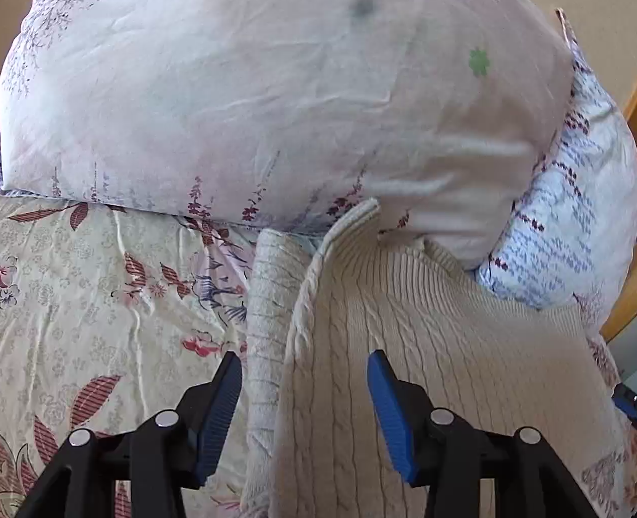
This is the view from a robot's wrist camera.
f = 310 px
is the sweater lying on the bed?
Yes, it's on the bed.
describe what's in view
A cream cable-knit garment lies on a bed with a leafy floral cover, in front of a large pale pillow. Another pillow with a blue and dark red print is on the right. Black gripper fingers with blue pads reach in from the bottom.
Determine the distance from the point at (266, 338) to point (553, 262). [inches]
14.1 inches
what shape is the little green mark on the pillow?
Roughly like a small leaf or flower
